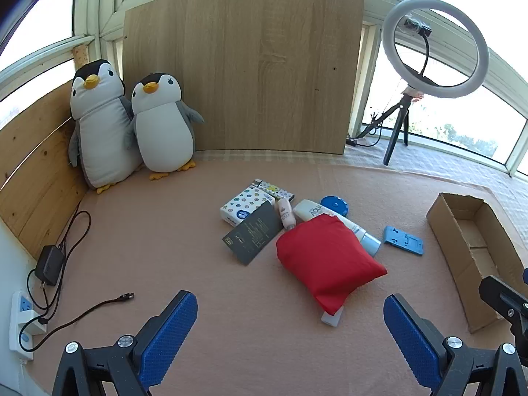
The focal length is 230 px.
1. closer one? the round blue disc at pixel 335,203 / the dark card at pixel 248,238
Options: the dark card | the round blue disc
the dark card
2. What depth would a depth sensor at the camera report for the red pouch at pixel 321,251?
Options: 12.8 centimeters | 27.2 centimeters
27.2 centimeters
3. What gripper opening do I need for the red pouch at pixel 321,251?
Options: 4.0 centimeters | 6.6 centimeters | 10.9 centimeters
10.9 centimeters
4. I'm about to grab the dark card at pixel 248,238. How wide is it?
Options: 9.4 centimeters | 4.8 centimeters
4.8 centimeters
